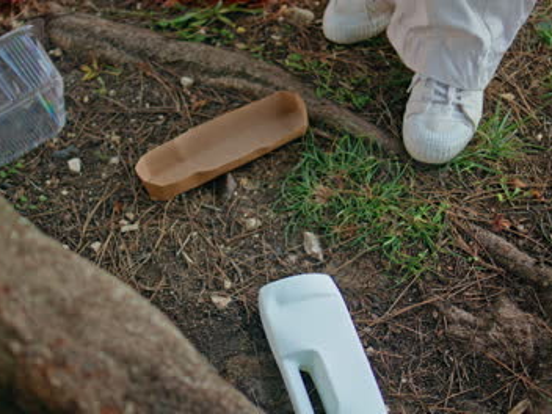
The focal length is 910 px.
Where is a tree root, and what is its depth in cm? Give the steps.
Pixel: (201, 68)
Opposite edges: (50, 18), (399, 140)
Size in the image = √((399 − 50)² + (140 − 18)²) = 370 px
Physical size ≈ 52.0 cm
Depth = focal length × physical size ÷ size in the image = 910 × 52.0 ÷ 370 = 127.9 cm
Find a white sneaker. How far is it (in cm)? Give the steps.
Pixel: (439, 119)
Opposite edges: (421, 160), (453, 87)
Size in the image = √((453 − 421)² + (160 − 87)²) = 80 px
Physical size ≈ 10.2 cm
Depth = focal length × physical size ÷ size in the image = 910 × 10.2 ÷ 80 = 116.0 cm
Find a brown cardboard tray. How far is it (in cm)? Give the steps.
Pixel: (221, 145)
Opposite edges: (143, 182), (305, 105)
Size in the image = √((305 − 143)² + (182 − 105)²) = 179 px
Physical size ≈ 23.2 cm
Depth = focal length × physical size ÷ size in the image = 910 × 23.2 ÷ 179 = 117.9 cm
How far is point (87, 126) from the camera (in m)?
1.232
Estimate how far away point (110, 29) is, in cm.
131.3
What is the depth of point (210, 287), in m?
1.086
